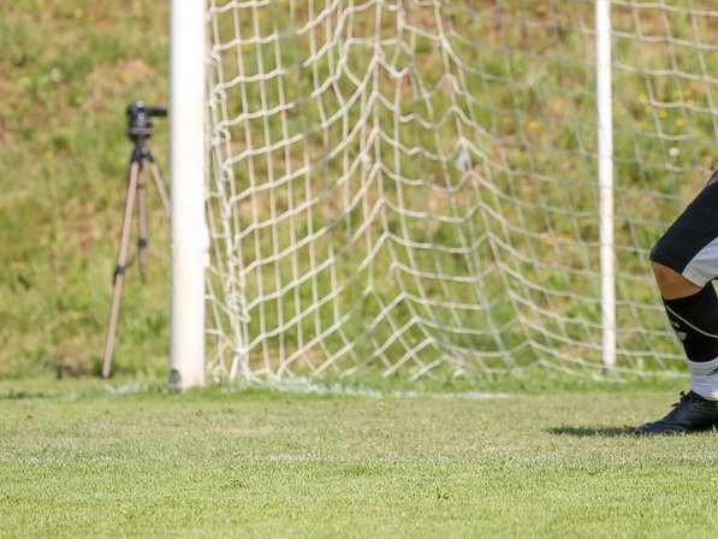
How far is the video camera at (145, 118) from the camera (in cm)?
1815.6
